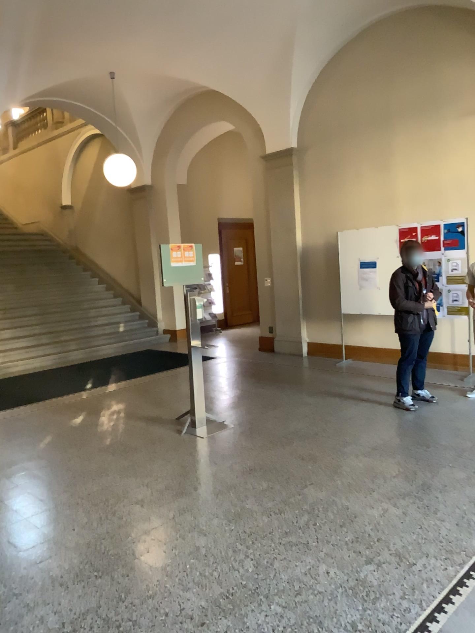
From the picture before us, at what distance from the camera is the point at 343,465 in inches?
158

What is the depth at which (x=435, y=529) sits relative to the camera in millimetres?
3020

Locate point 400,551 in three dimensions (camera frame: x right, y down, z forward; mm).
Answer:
(876, 1290, 2818)

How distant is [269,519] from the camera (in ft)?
10.7

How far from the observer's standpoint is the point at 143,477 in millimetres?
4000

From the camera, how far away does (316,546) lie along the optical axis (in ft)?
9.57

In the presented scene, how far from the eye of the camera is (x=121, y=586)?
2.67 metres

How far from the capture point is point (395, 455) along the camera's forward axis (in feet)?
13.5

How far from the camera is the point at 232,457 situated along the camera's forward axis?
4281 mm

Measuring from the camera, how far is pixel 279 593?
8.33ft

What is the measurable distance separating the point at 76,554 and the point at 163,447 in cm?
166

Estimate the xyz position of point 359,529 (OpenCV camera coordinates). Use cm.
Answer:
(71, 128, 307)

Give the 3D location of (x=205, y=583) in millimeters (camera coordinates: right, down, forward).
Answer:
(-156, 1373, 2648)

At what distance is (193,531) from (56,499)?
3.73 feet
